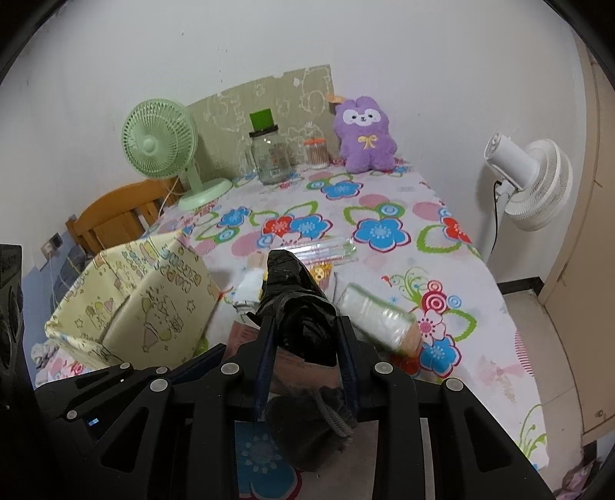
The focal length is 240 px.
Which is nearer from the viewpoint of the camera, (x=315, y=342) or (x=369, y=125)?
(x=315, y=342)

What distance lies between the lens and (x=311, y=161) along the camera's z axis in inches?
22.98

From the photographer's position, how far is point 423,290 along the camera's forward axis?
0.22m

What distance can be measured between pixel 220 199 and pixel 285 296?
532mm

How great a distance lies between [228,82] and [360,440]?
78.4cm

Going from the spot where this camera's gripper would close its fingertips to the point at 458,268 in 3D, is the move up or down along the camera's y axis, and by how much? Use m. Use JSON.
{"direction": "up", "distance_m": 0.031}

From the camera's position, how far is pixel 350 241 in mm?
311

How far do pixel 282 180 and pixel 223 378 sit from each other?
54.3cm

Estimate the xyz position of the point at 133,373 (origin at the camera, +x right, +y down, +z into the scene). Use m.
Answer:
(-0.099, 0.063, 0.099)

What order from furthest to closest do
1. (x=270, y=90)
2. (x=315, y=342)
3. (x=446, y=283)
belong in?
1. (x=270, y=90)
2. (x=446, y=283)
3. (x=315, y=342)

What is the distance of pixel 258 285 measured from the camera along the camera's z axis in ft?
0.86

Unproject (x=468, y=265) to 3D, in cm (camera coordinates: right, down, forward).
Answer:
(19.3, 0.2, 23.3)

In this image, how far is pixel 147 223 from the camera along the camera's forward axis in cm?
82.9

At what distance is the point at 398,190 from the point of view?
15.98 inches

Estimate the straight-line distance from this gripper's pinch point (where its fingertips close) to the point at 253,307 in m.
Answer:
0.13

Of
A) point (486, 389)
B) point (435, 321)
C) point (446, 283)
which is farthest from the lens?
point (446, 283)

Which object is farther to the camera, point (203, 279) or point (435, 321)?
point (203, 279)

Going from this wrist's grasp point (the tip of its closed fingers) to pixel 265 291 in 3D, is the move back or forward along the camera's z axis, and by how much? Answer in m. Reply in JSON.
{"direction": "forward", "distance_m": 0.025}

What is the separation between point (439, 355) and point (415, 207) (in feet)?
0.84

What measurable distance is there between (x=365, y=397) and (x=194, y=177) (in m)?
0.68

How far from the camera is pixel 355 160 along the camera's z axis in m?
0.49

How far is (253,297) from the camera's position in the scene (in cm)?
24.5

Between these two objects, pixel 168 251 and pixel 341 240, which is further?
pixel 341 240

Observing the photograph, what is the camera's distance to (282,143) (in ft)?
1.70

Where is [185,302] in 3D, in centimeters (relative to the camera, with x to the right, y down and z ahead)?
(-12.0, 3.9, 21.3)

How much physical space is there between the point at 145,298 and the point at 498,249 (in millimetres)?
1116

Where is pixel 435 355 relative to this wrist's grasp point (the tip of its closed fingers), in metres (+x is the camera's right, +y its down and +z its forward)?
(0.109, 0.042, 0.039)
